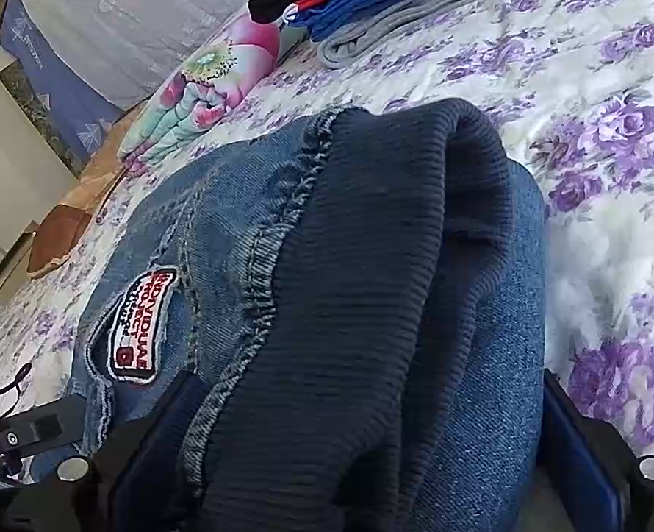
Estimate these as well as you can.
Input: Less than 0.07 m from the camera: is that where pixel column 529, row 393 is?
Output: nope
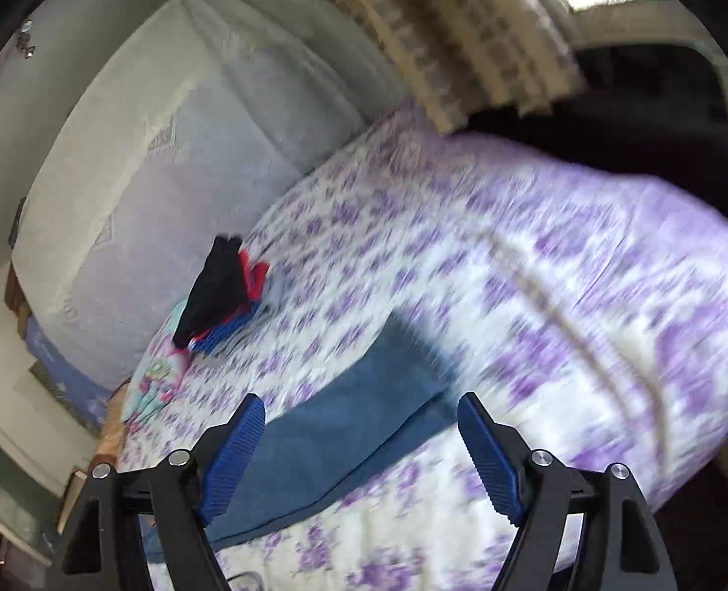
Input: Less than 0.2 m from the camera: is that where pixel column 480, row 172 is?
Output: nope
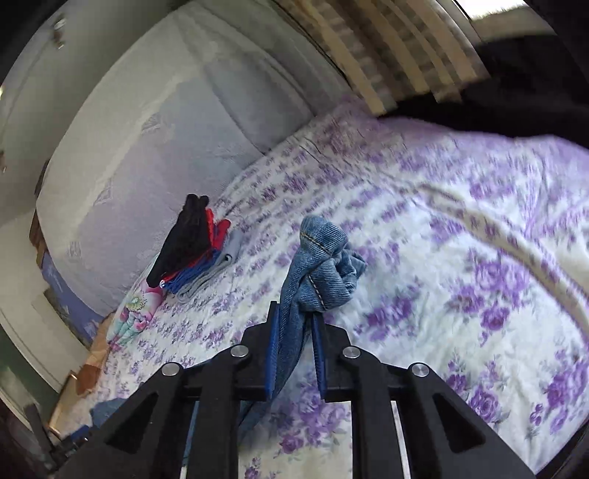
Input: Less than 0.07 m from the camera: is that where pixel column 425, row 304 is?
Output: nope
